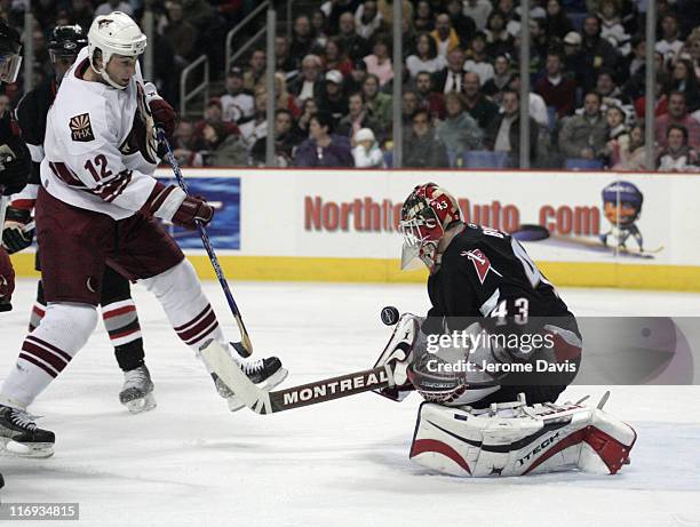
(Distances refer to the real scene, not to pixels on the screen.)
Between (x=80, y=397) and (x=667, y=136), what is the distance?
24.4 ft

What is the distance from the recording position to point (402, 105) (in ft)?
58.4

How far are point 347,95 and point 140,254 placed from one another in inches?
365

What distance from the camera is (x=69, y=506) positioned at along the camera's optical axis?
6934 mm

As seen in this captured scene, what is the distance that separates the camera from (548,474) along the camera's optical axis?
7547mm

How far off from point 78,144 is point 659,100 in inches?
362

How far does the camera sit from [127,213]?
8.73 meters

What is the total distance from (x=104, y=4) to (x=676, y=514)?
50.0 ft

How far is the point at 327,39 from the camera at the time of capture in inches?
743

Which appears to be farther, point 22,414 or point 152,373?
point 152,373

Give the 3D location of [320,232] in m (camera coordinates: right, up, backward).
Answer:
(-0.19, 0.20, -17.87)

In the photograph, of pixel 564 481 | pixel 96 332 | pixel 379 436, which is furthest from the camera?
pixel 96 332

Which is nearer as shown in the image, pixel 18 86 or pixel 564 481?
pixel 564 481

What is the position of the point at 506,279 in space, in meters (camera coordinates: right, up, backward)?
(0.41, -0.04, -7.39)

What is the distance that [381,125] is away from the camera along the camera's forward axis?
17906 millimetres

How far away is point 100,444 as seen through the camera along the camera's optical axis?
858 cm

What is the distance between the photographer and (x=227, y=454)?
825 centimetres

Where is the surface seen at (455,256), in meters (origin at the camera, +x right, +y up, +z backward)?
(0.28, 0.02, -7.43)

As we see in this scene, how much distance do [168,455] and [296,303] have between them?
7.29m

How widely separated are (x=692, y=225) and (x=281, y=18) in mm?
3704

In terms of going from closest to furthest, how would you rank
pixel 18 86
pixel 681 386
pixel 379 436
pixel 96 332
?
pixel 379 436, pixel 681 386, pixel 96 332, pixel 18 86

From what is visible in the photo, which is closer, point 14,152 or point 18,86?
point 14,152

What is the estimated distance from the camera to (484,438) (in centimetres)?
739
